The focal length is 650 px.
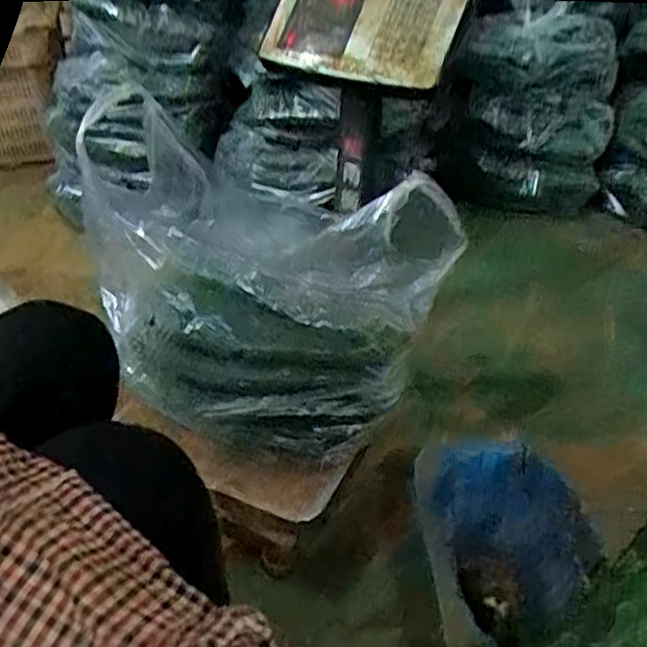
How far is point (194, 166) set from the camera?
772mm

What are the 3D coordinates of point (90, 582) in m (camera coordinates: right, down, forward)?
(-0.088, 0.098, 0.246)

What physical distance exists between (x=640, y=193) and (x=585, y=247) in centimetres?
20.6

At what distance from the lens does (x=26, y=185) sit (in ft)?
5.414

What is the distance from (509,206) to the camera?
202.6cm

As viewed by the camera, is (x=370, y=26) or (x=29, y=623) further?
(x=370, y=26)

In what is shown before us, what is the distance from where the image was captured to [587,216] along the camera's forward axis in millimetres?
1931

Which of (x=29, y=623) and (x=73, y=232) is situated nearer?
(x=29, y=623)

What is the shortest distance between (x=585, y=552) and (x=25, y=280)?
1.407 meters

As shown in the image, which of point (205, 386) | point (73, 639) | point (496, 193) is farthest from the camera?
point (496, 193)

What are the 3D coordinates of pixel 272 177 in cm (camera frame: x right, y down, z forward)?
(-10.6, -30.1, 134.8)

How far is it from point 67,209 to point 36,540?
1.489m

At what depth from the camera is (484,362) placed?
46.27 inches

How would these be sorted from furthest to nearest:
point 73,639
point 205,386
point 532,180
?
point 532,180, point 205,386, point 73,639

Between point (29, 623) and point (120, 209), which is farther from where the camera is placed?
point (120, 209)

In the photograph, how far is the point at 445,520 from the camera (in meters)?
0.786

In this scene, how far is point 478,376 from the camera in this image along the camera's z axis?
117.2 cm

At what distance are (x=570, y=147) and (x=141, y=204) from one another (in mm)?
2053

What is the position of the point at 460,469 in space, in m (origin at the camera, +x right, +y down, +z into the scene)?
(0.162, 0.172, 0.771)

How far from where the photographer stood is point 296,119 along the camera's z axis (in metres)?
1.338

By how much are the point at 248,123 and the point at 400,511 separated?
34.88 inches

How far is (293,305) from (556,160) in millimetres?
2024

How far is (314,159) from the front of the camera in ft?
4.392
